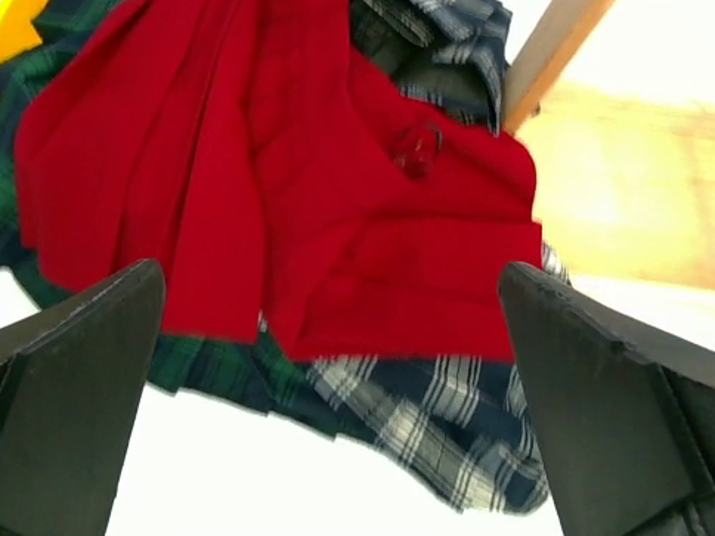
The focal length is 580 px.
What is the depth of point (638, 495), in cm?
8.1
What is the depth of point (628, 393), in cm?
8.4
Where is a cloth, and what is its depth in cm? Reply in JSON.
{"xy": [327, 201], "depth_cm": 38.7}
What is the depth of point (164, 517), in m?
0.455
